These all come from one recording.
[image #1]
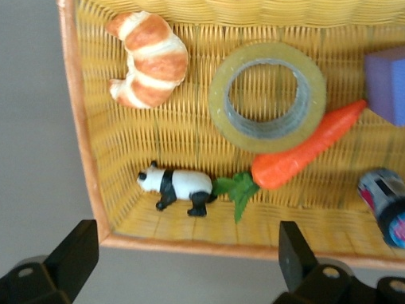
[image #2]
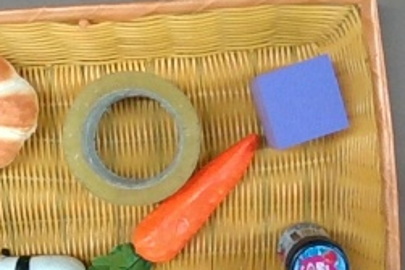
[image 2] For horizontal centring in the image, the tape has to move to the right.
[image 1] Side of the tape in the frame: right.
